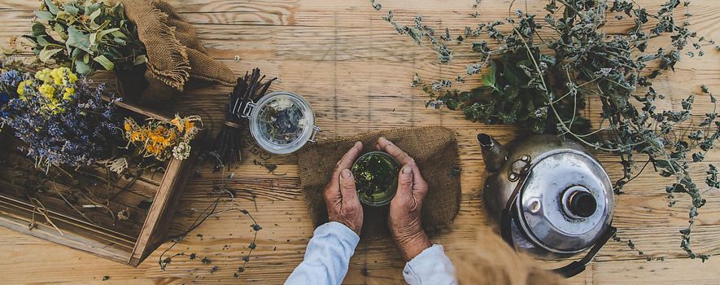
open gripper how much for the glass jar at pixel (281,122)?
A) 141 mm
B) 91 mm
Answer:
B) 91 mm
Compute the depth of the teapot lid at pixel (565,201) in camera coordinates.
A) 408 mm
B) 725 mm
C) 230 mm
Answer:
B) 725 mm
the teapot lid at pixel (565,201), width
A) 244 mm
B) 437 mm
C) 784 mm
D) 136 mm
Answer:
D) 136 mm
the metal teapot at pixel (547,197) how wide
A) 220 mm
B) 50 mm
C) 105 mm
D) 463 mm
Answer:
A) 220 mm
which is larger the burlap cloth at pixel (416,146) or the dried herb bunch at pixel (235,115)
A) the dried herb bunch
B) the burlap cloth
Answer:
B) the burlap cloth
